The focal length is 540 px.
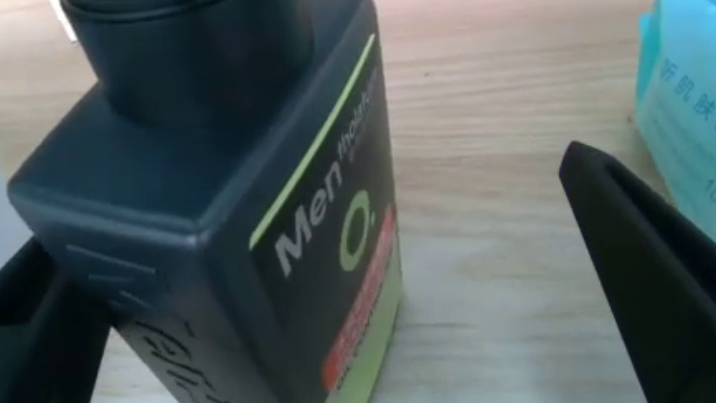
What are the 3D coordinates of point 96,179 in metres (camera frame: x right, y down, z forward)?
(-0.034, -0.003, 0.067)

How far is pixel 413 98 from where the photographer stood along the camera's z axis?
22.3 centimetres

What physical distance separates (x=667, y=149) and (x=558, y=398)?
8.1cm

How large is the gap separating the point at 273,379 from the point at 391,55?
0.615 feet

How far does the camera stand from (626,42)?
0.751 feet

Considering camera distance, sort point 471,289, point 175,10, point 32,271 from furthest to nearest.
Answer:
1. point 471,289
2. point 32,271
3. point 175,10

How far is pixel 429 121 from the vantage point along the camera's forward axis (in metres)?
0.213

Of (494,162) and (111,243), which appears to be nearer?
(111,243)

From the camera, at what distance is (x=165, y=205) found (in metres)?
0.062

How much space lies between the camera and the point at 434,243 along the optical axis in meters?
0.178

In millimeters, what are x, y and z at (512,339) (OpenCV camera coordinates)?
(43, 38, 155)

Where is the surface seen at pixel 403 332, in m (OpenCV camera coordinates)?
(0.013, 0.038, 0.160)

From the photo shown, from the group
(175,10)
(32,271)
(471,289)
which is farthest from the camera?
(471,289)

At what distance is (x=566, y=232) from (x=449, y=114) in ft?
0.216

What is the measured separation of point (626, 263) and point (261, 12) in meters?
0.077

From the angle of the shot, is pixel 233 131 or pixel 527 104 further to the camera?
pixel 527 104

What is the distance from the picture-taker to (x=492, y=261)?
17.1 cm

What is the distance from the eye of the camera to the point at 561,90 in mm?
215

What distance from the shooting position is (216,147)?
0.067 m

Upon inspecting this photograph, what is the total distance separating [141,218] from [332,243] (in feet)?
0.119

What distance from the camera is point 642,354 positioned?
0.097 m

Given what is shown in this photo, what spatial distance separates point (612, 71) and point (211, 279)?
20.4 centimetres

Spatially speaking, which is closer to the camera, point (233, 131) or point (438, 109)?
point (233, 131)
